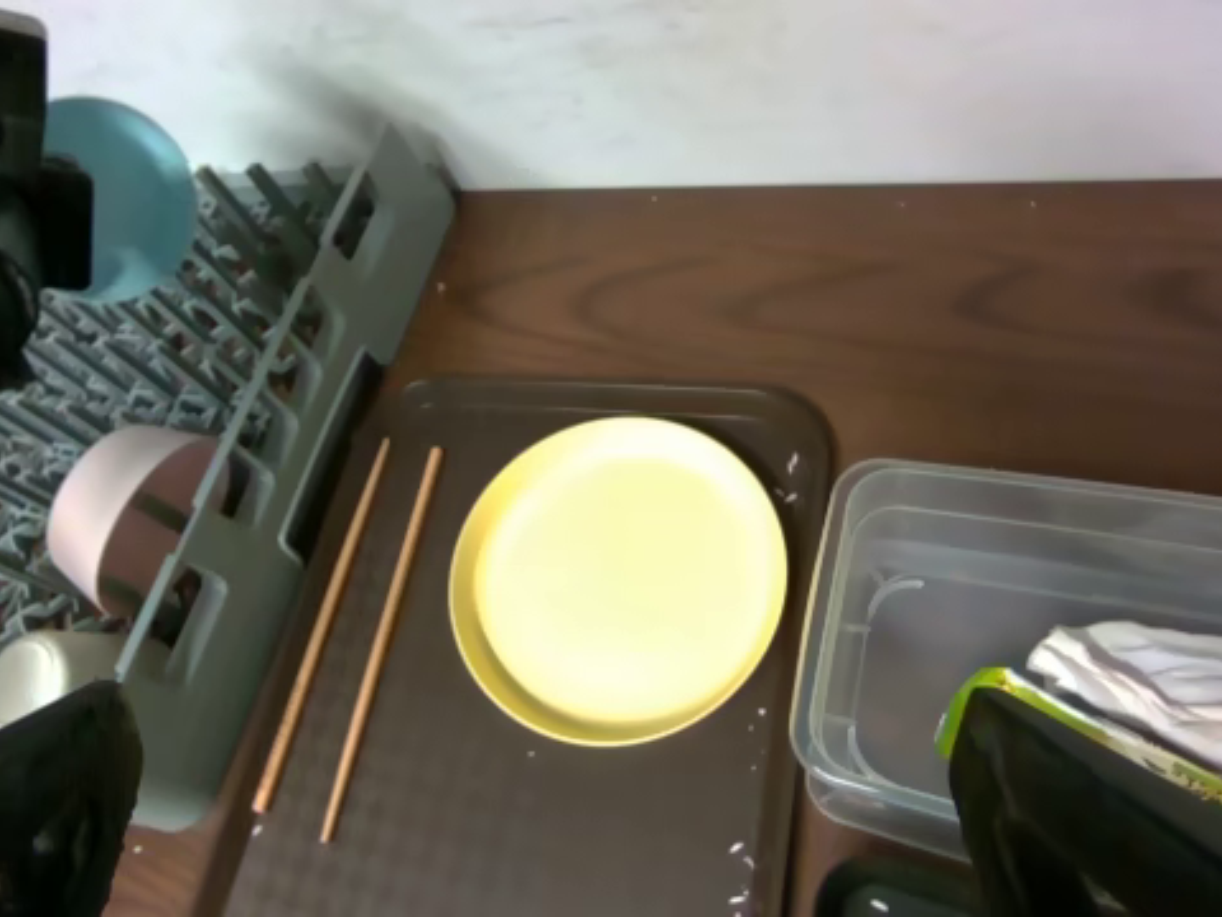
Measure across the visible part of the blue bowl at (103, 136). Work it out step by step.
Physical span ~ 10.6 cm
Edge pixels: (105, 100), (145, 292)
Span in pixels = sqrt((145 - 105)**2 + (292 - 100)**2) = 196 px
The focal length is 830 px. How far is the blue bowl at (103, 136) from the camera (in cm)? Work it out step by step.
Distance = focal length * physical span / span in pixels = 830 * 10.6 / 196 = 44.9 cm
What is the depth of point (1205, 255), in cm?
44.3
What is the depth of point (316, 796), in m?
0.46
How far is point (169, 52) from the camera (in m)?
0.61
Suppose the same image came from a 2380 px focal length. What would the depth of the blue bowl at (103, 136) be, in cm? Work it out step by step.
Distance = focal length * physical span / span in pixels = 2380 * 10.6 / 196 = 128.7 cm
